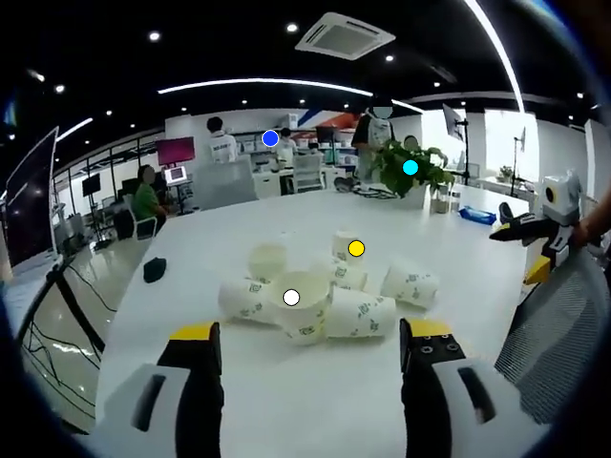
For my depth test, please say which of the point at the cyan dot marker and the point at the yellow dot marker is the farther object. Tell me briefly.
Farther: the point at the cyan dot marker
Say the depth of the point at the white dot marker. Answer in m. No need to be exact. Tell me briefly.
Roughly 0.23 meters.
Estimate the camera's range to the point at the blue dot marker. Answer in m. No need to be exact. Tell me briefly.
5.19 meters.
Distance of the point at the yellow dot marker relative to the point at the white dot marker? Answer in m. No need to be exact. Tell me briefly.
0.18 meters
